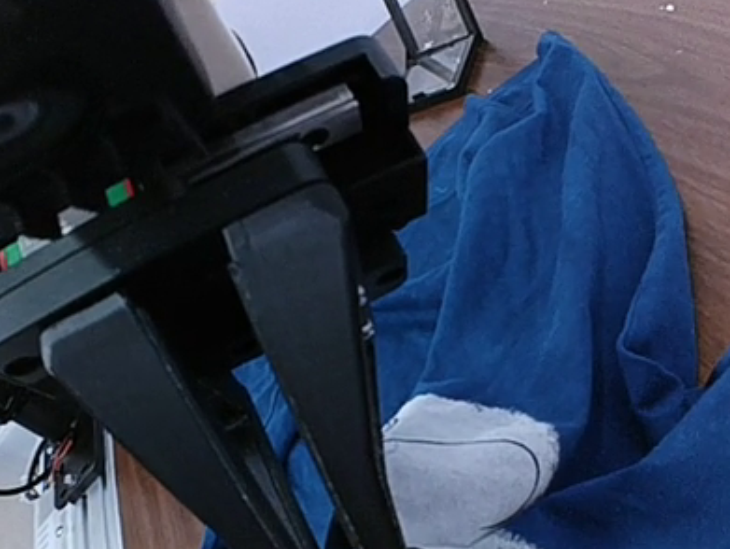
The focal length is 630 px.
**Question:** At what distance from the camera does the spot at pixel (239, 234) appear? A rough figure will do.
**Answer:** around 0.10 m

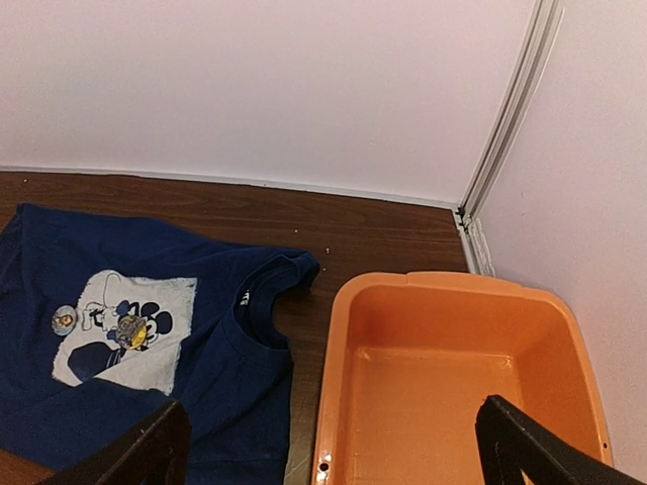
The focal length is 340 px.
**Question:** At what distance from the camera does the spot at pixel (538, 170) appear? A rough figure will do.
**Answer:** around 0.42 m

